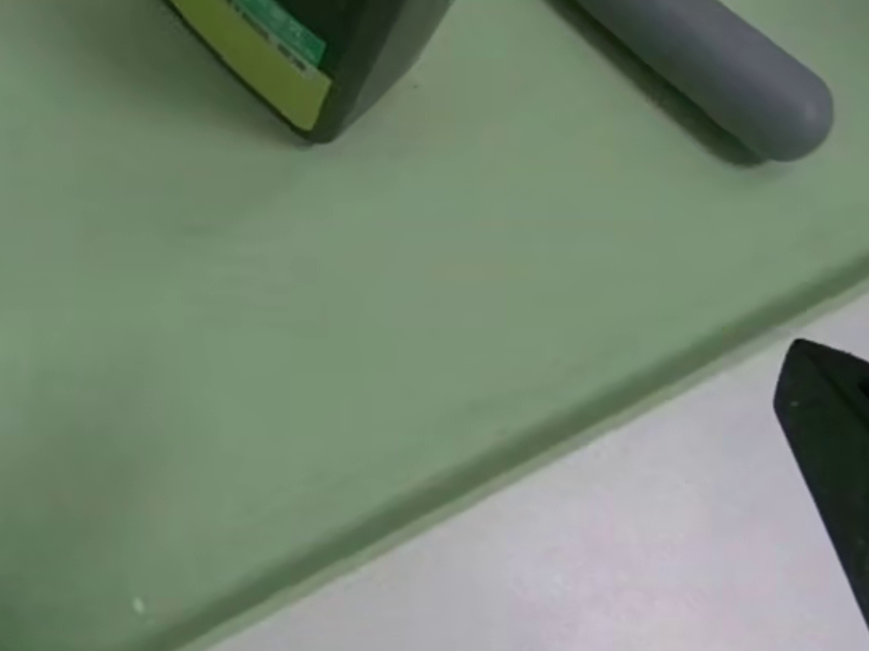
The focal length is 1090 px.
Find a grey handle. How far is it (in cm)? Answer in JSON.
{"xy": [729, 68], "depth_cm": 26.5}
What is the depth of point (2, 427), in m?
0.246
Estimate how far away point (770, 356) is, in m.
0.279
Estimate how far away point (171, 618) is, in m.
0.246
